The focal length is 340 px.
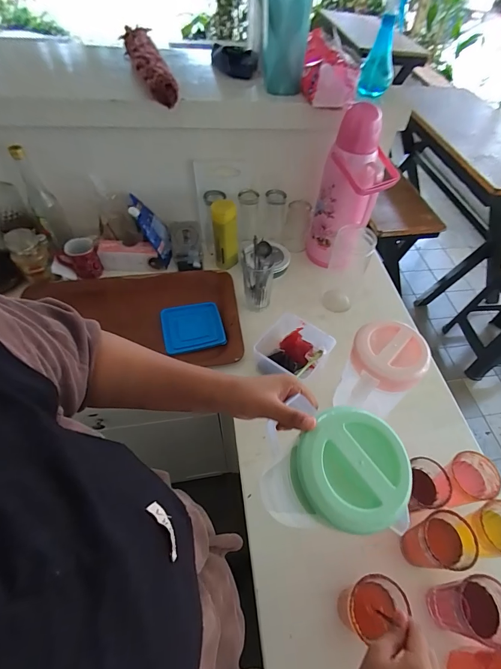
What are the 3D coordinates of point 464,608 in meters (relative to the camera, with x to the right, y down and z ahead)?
(0.318, 0.405, 0.451)

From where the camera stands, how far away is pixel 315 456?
1.094ft

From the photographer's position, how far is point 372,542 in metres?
0.56

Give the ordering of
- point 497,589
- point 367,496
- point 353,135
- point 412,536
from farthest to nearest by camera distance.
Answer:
point 353,135, point 412,536, point 497,589, point 367,496

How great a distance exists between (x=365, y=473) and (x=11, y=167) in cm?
93.4

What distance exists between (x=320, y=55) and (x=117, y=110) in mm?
464

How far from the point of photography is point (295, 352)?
764 millimetres

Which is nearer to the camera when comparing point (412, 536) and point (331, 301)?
point (412, 536)

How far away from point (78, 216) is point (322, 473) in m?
0.92

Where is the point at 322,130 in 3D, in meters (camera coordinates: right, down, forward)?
(0.179, -0.491, 0.834)

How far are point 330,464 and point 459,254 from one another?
8.262 feet

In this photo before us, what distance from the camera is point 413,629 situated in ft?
1.12

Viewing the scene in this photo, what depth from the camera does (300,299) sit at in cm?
90.8

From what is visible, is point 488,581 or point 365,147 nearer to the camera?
point 488,581

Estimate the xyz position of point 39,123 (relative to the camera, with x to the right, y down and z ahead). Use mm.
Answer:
(-430, -433, 769)

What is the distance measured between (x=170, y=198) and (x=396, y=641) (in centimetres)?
100.2

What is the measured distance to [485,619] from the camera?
429mm

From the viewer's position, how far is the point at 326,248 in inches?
37.49

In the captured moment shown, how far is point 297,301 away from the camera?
0.90 meters

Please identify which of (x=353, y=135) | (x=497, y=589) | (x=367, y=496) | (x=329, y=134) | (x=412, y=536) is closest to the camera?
(x=367, y=496)

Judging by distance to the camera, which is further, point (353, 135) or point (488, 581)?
point (353, 135)

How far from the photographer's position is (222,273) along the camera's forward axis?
0.95 m

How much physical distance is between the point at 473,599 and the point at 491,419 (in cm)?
129.1
